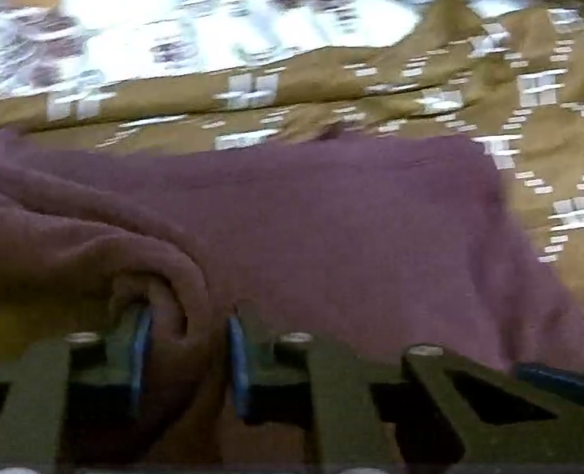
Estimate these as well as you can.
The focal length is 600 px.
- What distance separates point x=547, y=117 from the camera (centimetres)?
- Somewhere near 43.0 centimetres.
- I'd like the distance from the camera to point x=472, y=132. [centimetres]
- Depth: 42.9 centimetres.
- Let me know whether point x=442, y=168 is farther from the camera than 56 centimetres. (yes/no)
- no
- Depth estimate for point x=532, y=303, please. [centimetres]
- It's about 34.8 centimetres away.
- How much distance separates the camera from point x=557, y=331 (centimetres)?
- Point x=557, y=331 sits about 33.8 centimetres away.
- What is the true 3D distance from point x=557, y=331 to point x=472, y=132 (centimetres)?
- 16.6 centimetres
